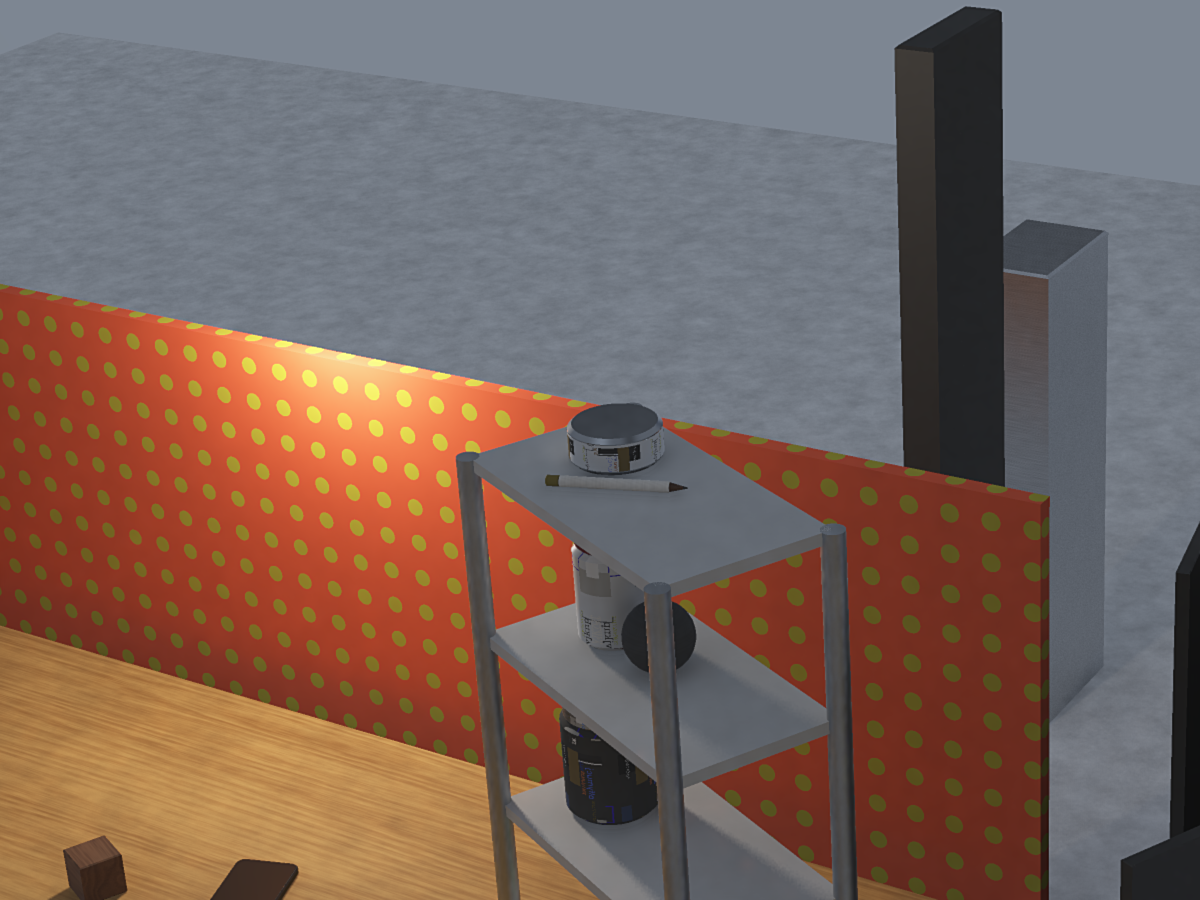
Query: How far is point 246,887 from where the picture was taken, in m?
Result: 2.84 metres
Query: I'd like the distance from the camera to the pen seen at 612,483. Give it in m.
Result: 2.38 metres
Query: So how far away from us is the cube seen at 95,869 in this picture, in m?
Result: 2.84 metres
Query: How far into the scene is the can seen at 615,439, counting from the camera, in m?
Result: 2.40 metres
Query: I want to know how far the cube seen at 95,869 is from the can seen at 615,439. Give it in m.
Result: 0.82 metres
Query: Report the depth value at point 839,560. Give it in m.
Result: 2.29 metres
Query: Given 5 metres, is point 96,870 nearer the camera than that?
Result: yes
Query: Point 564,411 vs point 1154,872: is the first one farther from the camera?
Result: yes
